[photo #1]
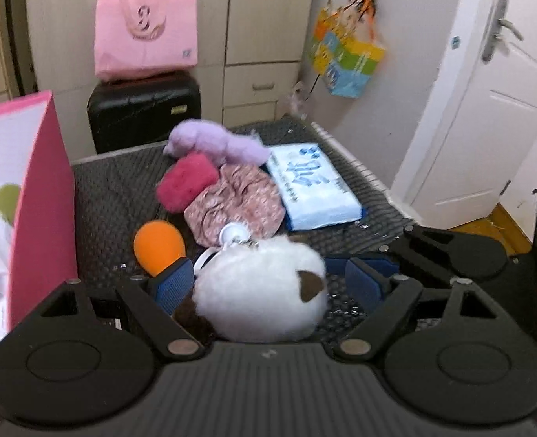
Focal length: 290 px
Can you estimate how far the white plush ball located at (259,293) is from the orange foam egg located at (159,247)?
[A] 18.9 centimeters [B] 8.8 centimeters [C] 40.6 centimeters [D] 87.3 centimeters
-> B
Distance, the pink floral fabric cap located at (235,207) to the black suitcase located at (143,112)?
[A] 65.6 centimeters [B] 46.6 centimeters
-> A
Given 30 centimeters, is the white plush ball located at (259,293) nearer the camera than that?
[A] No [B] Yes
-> B
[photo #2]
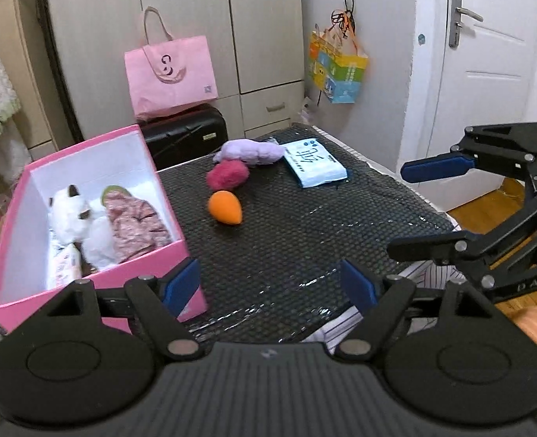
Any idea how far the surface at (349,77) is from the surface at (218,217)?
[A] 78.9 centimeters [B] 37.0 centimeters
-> A
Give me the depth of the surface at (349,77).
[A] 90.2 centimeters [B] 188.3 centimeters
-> A
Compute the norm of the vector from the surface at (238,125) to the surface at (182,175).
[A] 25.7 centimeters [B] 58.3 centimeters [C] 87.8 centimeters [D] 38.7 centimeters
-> C
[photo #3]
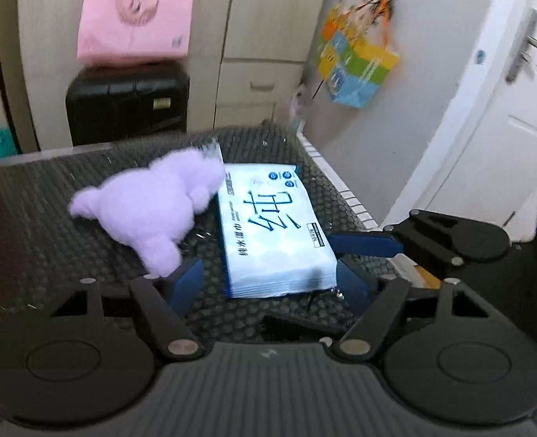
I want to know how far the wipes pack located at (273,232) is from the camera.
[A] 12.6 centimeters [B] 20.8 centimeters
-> B
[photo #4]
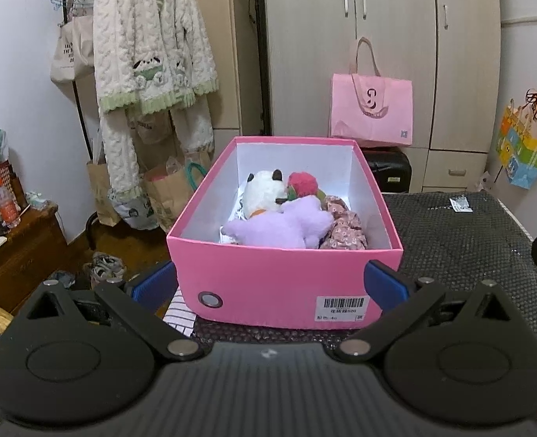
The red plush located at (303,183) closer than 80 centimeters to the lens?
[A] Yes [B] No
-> A
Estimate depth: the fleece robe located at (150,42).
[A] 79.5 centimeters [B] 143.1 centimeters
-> A
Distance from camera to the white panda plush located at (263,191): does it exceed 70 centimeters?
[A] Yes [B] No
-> B
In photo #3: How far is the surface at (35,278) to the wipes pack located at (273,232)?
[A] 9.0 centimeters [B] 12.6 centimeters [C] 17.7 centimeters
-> C
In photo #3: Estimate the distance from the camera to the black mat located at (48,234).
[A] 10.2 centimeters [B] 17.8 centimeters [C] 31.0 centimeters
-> B
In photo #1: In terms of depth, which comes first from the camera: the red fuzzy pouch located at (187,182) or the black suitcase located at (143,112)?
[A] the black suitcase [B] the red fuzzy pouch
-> B
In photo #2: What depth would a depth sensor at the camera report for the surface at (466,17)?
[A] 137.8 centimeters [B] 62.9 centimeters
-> B
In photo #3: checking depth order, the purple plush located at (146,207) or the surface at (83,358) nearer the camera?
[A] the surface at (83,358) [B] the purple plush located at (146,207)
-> A
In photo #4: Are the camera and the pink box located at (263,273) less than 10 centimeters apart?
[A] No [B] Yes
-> A
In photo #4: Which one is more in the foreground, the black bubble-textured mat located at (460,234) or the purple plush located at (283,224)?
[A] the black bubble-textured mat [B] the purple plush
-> B
